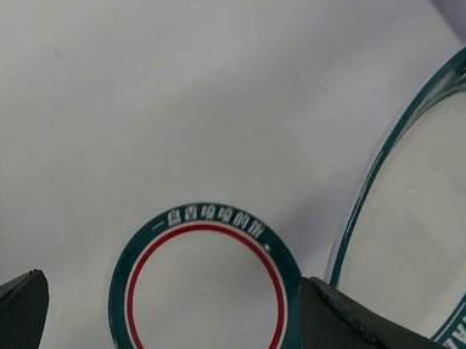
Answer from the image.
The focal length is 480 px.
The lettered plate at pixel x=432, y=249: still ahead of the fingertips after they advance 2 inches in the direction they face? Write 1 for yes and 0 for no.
1
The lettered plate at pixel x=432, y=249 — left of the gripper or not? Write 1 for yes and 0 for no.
0
